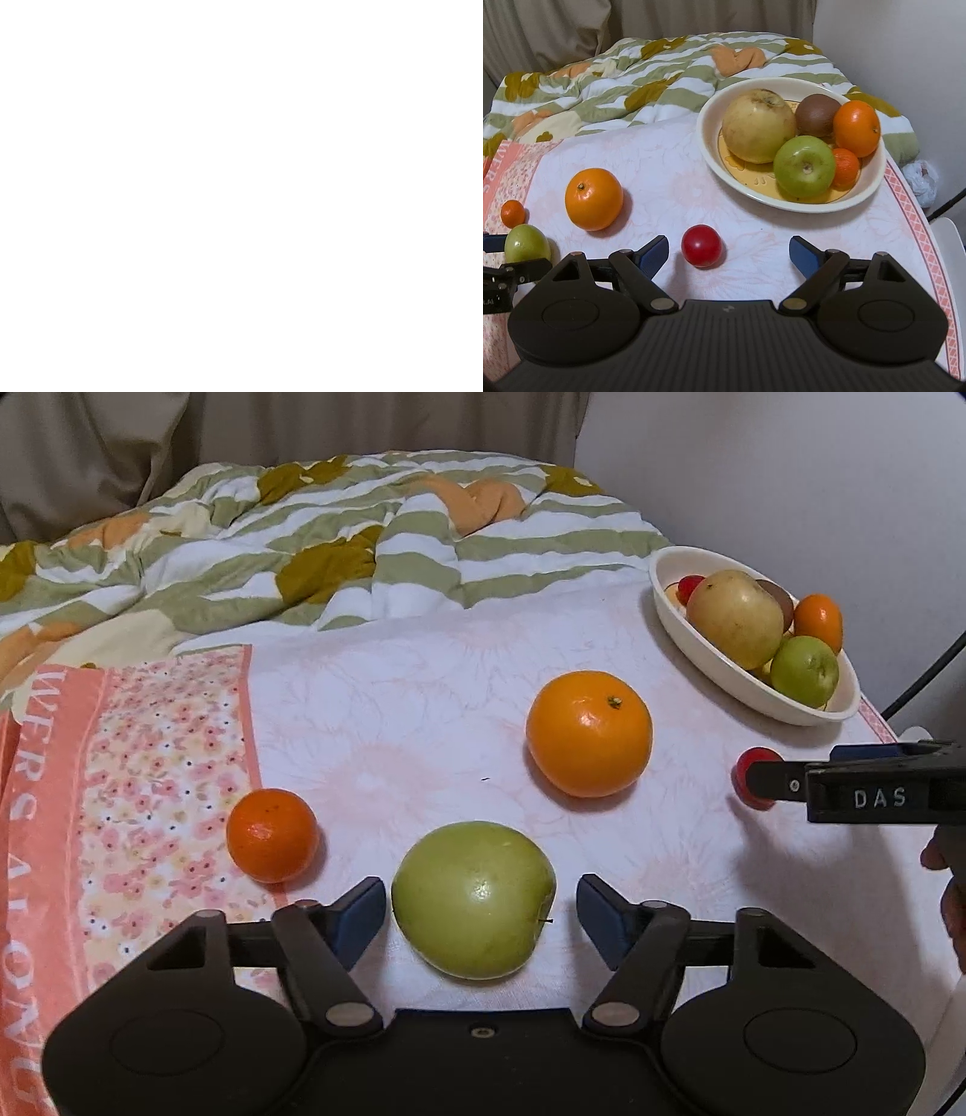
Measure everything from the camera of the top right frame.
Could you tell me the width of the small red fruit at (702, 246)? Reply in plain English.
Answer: The estimated width of the small red fruit at (702, 246) is 0.031 m.
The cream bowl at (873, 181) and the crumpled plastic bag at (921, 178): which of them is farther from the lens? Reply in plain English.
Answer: Of the pair the cream bowl at (873, 181) and the crumpled plastic bag at (921, 178), the one farther out is the crumpled plastic bag.
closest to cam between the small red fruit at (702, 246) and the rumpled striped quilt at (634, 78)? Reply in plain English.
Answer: Comparing the small red fruit at (702, 246) with the rumpled striped quilt at (634, 78), the nearer to the camera is the small red fruit.
